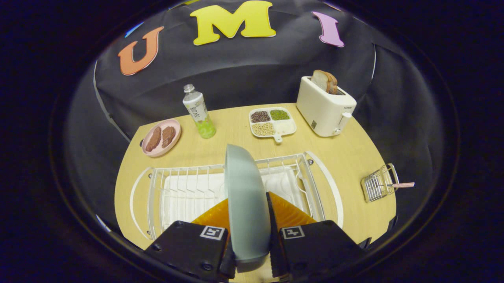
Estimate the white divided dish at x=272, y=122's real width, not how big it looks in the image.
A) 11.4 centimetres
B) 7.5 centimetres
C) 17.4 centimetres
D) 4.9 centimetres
C
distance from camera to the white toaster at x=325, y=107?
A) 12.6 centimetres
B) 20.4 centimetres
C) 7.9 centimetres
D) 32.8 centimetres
D
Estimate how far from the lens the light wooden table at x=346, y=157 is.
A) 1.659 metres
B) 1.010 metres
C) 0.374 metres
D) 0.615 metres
C
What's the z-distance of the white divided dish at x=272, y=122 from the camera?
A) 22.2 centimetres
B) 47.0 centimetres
B
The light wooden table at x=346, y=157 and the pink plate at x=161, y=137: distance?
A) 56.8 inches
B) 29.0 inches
B
